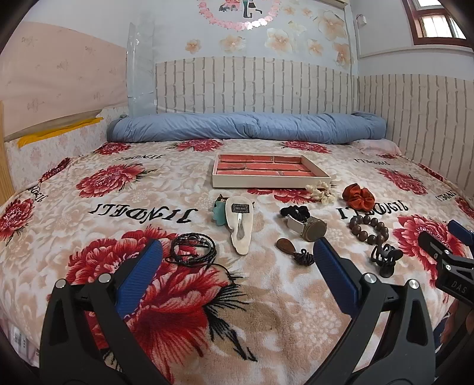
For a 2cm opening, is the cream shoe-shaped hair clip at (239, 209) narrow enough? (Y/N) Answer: N.
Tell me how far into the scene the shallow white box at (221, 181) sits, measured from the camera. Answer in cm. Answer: 46.0cm.
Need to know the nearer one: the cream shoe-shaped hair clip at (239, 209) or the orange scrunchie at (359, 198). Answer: The cream shoe-shaped hair clip.
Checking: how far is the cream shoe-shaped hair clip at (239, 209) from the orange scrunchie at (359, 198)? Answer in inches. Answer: 11.9in.
